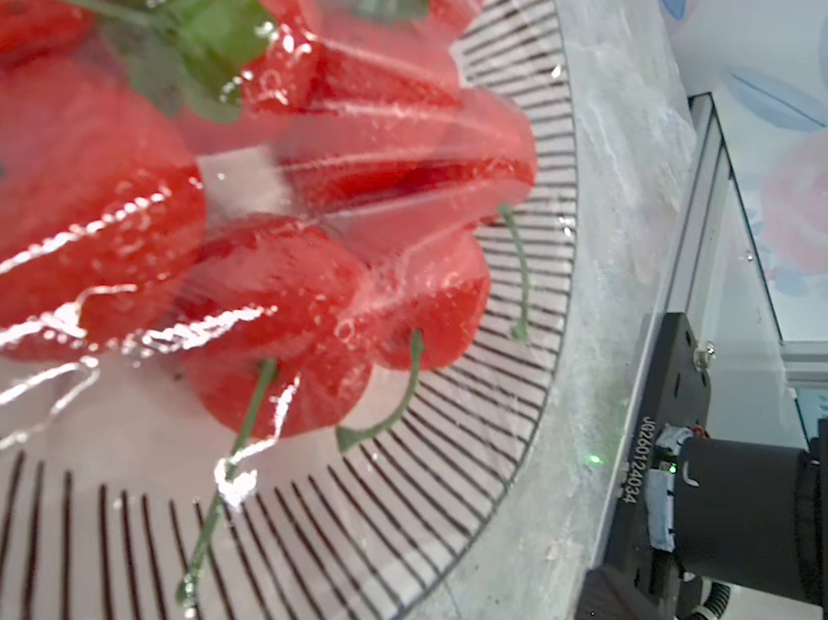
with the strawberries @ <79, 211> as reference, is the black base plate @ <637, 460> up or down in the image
Down.
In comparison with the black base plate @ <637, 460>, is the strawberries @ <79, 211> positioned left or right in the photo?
Left.
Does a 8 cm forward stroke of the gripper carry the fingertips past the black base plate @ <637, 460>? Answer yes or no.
No.
